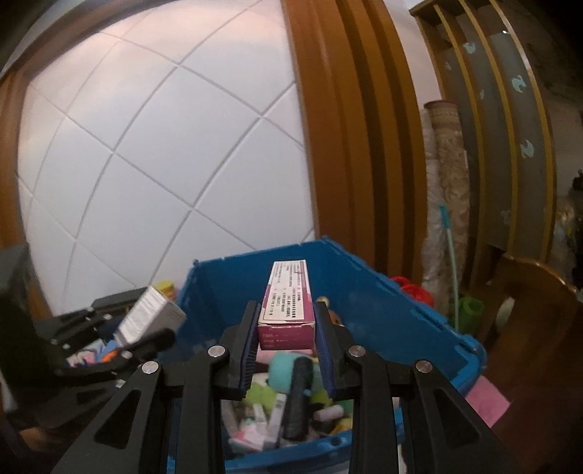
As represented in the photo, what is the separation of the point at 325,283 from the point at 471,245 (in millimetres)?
964

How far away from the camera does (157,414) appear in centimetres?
4.9

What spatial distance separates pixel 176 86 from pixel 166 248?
25.10 inches

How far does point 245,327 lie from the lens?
9.3 cm

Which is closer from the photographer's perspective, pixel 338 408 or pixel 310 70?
pixel 338 408

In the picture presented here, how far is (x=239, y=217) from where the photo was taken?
2.660 ft

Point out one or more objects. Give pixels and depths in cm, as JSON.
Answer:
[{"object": "rolled carpet", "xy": [448, 164], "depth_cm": 78.1}]

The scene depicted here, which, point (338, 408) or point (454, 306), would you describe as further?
point (454, 306)

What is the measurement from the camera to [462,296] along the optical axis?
3.306 ft

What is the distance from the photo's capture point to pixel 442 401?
4.8 cm

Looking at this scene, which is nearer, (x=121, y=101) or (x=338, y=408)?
(x=338, y=408)

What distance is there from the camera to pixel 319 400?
1.125 feet

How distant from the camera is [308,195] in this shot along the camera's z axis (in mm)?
845

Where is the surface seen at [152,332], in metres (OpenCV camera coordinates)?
(-0.105, 0.066, 0.145)

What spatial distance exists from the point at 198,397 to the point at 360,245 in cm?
78.4

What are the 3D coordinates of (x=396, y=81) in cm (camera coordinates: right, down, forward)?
(43.4, -66.0, 62.6)

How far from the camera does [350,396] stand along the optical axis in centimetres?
6.6

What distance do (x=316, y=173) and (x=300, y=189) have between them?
0.128m
